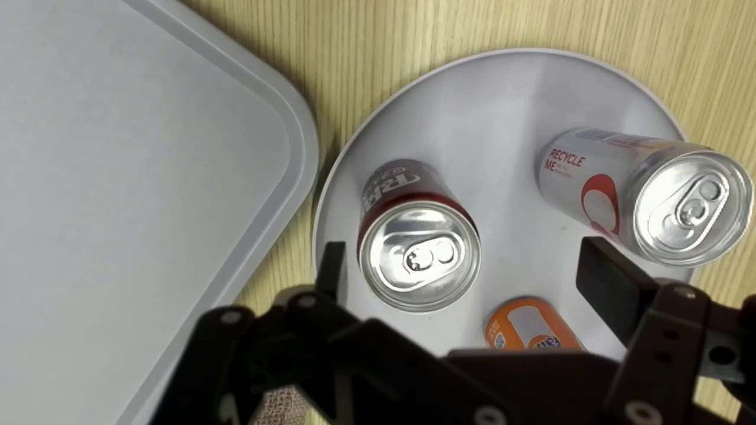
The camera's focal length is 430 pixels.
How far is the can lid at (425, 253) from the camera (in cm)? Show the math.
Real size ≈ 5.3 cm
Endpoints: (367, 280), (475, 231)
Size in the image = sqrt((475 - 367)^2 + (280 - 231)^2) = 119 px
Depth = focal length * real size / size in the image = 430 * 5.3 / 119 = 19.2 cm
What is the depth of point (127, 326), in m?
0.309
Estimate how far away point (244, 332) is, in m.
0.100
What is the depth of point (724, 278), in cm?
32.6
